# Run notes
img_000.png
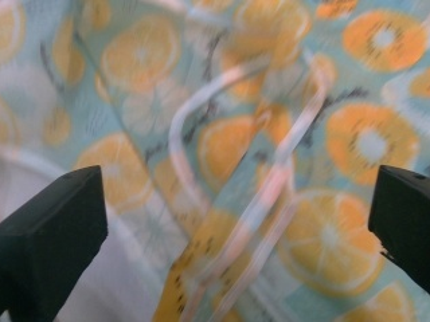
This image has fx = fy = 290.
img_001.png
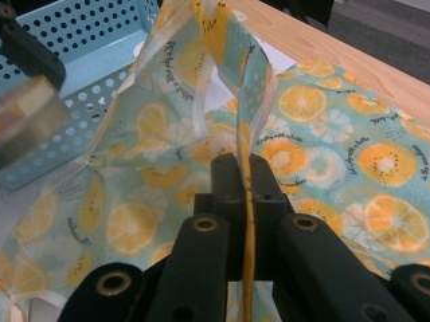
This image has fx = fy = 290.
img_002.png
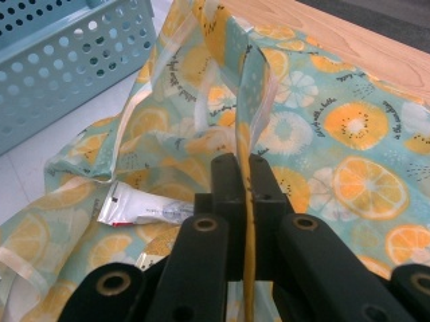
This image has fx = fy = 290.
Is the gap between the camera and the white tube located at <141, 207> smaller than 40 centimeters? Yes.
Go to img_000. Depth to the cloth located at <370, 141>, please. Around 15.5 centimeters.
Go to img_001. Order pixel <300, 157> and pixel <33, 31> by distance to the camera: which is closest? Pixel <300, 157>.
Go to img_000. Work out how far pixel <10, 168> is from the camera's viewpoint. Around 17.4 centimeters.
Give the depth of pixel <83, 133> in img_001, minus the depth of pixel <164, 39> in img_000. 11.6 centimeters.
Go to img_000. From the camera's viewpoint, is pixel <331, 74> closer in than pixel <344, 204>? No.
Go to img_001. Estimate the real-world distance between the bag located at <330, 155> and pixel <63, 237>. Around 25.3 centimeters.
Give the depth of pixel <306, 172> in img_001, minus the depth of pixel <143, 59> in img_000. 8.7 centimeters.
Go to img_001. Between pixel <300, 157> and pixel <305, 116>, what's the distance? Around 5.6 centimeters.
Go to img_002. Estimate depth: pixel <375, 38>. Around 33.8 centimeters.
